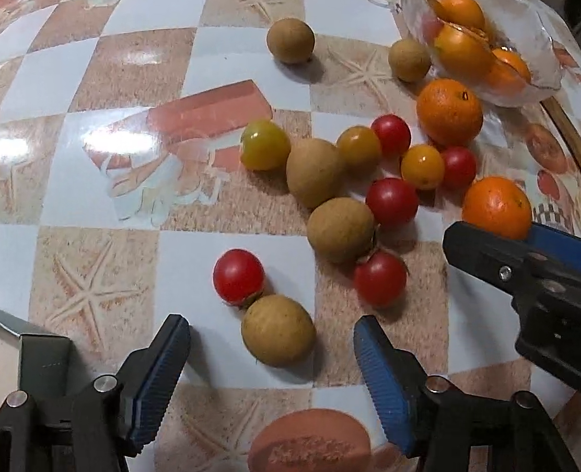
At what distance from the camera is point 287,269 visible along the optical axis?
0.433 feet

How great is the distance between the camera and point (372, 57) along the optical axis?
0.169 m

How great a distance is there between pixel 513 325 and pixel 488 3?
23.8 cm

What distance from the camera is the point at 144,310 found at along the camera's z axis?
120 millimetres

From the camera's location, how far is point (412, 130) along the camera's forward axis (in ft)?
0.520

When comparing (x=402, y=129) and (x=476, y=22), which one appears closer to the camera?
(x=402, y=129)

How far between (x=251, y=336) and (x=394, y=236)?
78mm

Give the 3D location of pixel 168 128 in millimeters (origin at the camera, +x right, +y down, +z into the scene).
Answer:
(-58, -51, 140)

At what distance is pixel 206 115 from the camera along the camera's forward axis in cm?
14.4

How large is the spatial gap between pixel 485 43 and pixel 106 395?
259 millimetres

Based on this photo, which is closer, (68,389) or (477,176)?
(68,389)

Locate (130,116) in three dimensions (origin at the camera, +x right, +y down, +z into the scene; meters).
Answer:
(-0.079, -0.060, 0.139)

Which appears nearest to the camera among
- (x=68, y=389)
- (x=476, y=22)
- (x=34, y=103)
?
(x=68, y=389)

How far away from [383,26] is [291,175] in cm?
14.5

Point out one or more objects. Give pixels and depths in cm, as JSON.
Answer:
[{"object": "brown longan", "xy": [279, 337], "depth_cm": 10.6}, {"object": "red tomato", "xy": [238, 276], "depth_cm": 11.3}, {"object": "checkered table", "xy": [7, 173], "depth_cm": 12.3}]

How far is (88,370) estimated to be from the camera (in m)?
0.109

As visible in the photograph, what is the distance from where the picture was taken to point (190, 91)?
147 millimetres

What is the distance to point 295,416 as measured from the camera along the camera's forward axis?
4.62 inches
